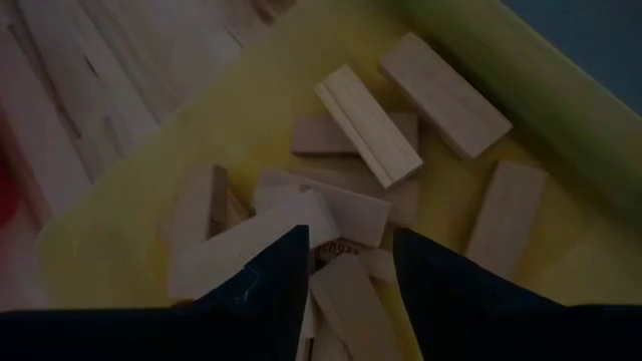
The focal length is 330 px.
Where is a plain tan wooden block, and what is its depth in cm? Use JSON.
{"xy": [471, 123], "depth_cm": 16.5}
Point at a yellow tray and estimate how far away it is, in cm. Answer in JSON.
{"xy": [101, 246], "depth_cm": 19.5}
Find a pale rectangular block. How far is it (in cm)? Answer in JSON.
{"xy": [516, 189], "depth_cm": 16.4}
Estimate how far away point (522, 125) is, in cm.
17.0
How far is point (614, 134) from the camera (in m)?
0.125
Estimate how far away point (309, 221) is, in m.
0.144
